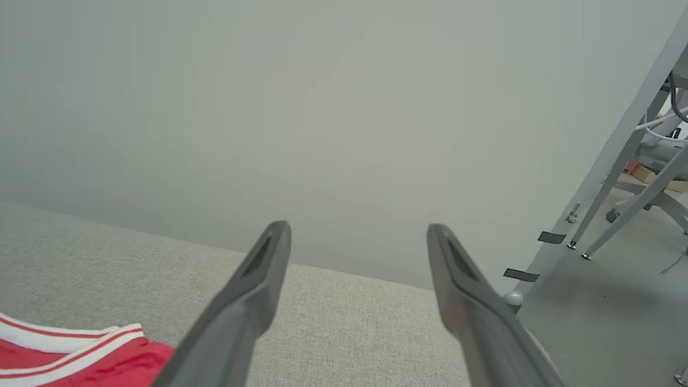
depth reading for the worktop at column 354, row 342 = 13.0 inches.
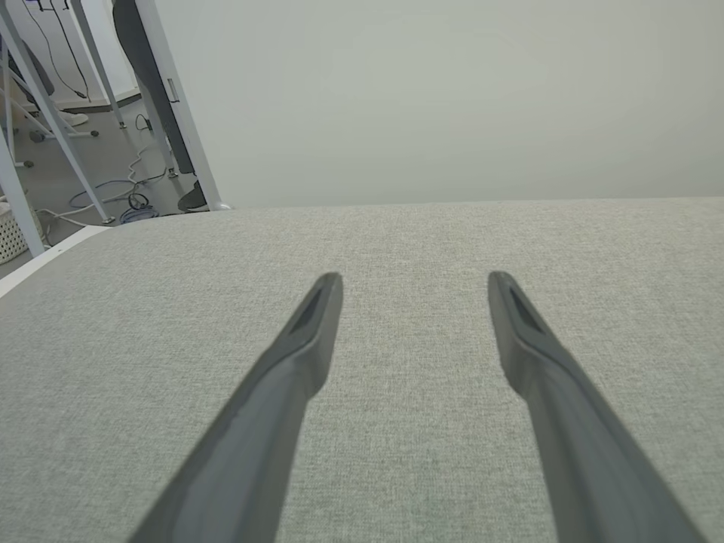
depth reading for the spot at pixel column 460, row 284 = 10.0 inches.
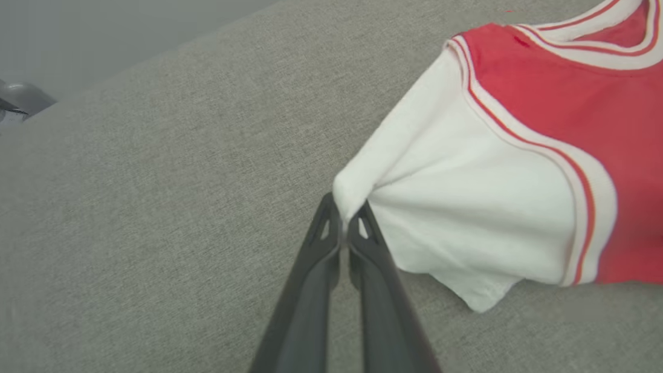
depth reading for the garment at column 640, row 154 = 6.4 inches.
